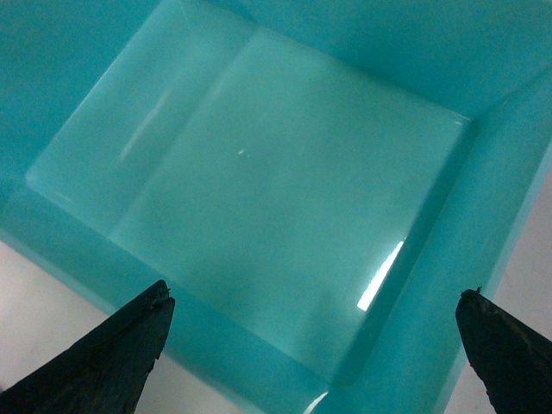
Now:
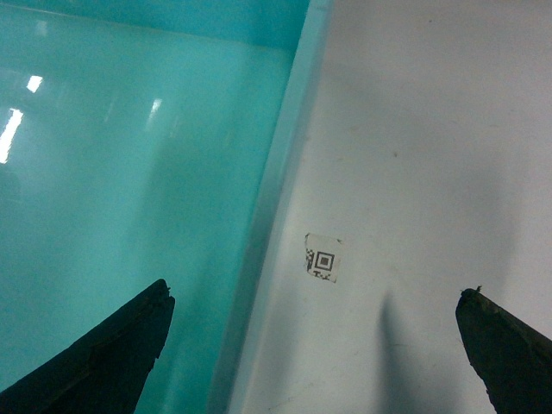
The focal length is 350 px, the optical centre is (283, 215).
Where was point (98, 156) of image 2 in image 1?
[319, 147]
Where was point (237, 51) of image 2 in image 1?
[428, 103]
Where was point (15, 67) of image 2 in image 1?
[273, 73]
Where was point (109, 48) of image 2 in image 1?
[338, 77]
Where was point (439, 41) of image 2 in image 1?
out of view
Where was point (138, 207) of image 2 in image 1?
[341, 188]
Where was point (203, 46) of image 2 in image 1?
[405, 93]
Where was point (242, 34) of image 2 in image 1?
[437, 95]
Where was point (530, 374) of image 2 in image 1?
on the gripper
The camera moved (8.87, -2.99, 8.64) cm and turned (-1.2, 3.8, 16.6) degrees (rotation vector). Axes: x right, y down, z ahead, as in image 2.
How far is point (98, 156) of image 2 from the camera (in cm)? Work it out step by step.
In image 1: (319, 147)
Lens distortion: small
Corrected for the turn = (319, 147) rotated by (1.2, -3.8, -16.6) degrees = (274, 136)
Parallax in x = 274 − 98 = 176 px
Pixels from centre = 274 − 283 = -9 px
Depth = (focal length × move right − pixels from centre × move ahead) ÷ parallax = (350 × 8.87 − (-9) × 8.64) ÷ 176 = (3104.5 − (-77.76)) ÷ 176 = 3182.26 ÷ 176 = 18.1 cm
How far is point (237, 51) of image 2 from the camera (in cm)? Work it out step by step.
In image 1: (428, 103)
Lens distortion: small
Corrected for the turn = (428, 103) rotated by (1.2, -3.8, -16.6) degrees = (365, 64)
Parallax in x = 365 − 237 = 128 px
Pixels from centre = 365 − 283 = 82 px
Depth = (focal length × move right − pixels from centre × move ahead) ÷ parallax = (350 × 8.87 − 82 × 8.64) ÷ 128 = (3104.5 − 708.48) ÷ 128 = 2396.02 ÷ 128 = 18.7 cm
